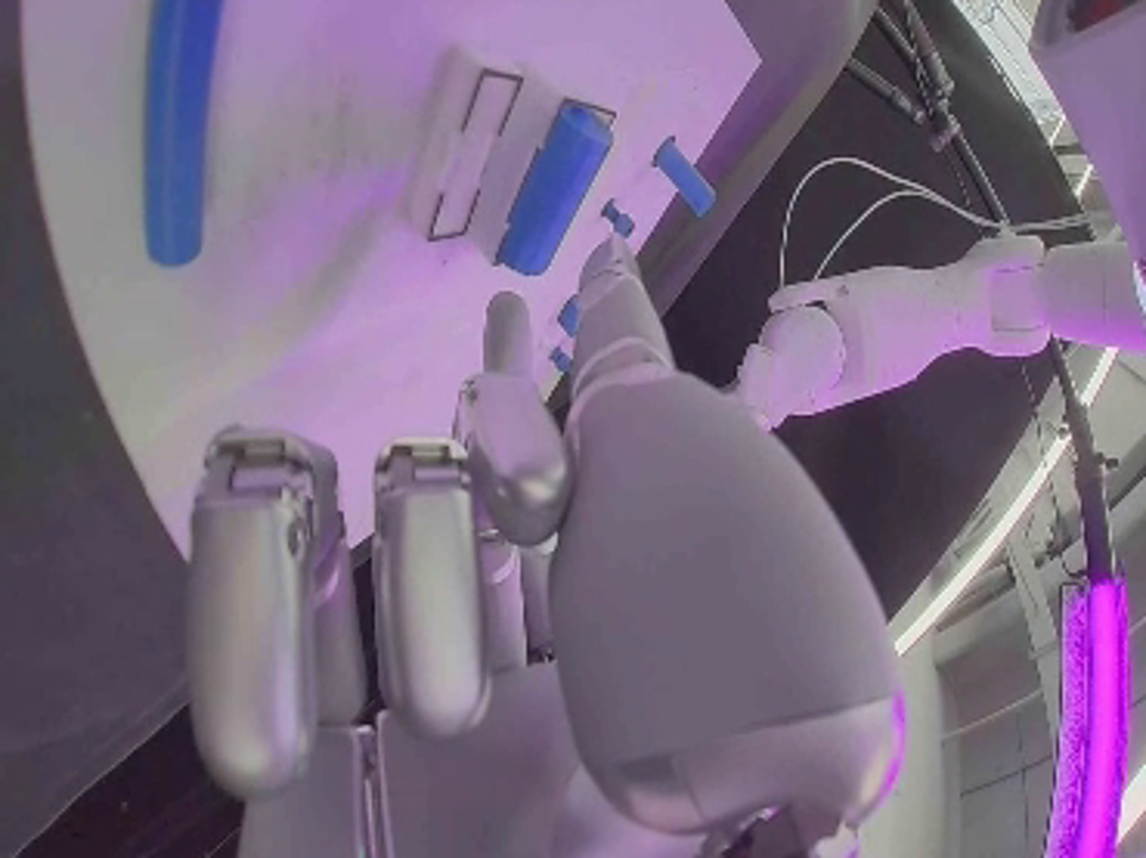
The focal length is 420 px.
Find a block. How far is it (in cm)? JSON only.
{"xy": [555, 184], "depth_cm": 15.5}
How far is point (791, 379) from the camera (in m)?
0.391
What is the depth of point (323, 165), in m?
0.098
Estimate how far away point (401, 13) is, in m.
0.085
